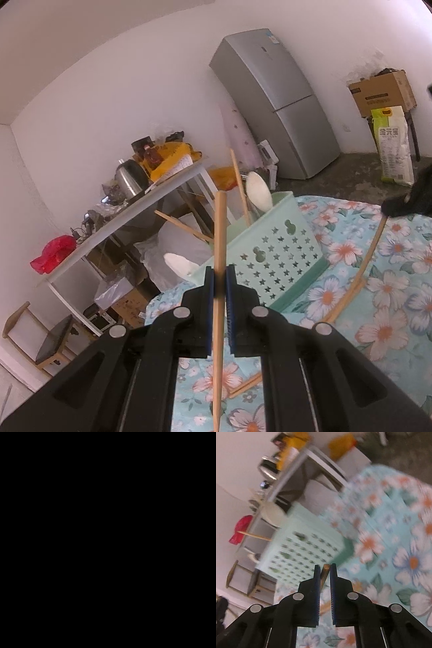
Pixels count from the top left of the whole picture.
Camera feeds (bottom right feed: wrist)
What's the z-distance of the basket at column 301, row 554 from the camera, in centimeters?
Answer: I'd say 26.9cm.
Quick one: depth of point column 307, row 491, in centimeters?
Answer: Depth: 138.8cm.
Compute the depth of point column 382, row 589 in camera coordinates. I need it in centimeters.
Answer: Close to 17.6cm.
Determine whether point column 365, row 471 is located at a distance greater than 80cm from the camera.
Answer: no
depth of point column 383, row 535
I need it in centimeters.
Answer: Around 22.7cm.
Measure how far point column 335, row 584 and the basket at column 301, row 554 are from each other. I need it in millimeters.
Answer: approx 187mm
